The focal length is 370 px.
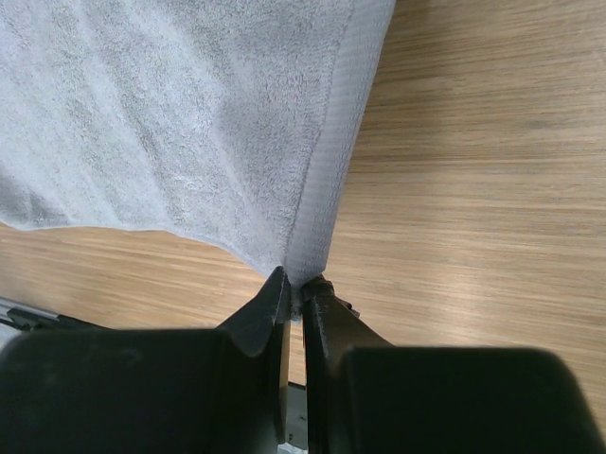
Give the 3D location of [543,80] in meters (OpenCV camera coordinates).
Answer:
(0.083, -0.051, 0.127)

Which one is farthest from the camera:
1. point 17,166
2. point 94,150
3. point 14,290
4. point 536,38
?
point 14,290

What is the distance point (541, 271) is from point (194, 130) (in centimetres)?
19.3

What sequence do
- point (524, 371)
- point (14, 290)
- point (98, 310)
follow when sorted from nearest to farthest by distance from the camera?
point (524, 371) < point (98, 310) < point (14, 290)

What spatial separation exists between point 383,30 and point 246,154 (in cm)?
9.5

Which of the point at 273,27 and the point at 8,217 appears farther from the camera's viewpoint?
the point at 8,217

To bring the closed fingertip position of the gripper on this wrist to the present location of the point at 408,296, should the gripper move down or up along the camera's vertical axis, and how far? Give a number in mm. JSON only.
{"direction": "down", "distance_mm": 22}

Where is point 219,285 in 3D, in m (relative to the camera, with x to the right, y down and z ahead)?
(-0.065, 0.045, 0.284)

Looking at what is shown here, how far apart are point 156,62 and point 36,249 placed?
1.007ft

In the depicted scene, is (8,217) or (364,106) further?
(8,217)

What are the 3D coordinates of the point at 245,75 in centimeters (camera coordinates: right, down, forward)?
(-2.8, -7.3, 17.7)

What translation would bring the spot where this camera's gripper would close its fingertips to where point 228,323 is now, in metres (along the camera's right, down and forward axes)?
(-0.015, 0.005, -0.061)

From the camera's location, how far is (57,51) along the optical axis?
21.8 centimetres

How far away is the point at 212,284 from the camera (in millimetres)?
287

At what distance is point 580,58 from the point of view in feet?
0.394

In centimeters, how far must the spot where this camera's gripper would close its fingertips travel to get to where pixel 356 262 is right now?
7.1

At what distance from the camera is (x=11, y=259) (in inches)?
17.32

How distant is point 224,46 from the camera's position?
0.171 meters

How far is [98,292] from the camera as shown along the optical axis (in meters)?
0.389

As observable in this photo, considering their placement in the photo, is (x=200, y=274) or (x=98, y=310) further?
(x=98, y=310)

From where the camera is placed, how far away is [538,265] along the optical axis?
0.547 feet

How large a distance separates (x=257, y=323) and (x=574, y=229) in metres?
0.140

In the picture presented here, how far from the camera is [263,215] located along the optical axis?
0.220 meters

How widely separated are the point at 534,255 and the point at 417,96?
8.9 centimetres

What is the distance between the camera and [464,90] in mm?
139

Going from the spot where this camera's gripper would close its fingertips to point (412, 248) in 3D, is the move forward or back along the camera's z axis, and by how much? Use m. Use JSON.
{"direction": "forward", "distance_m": 0.041}

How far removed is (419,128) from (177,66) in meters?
0.127
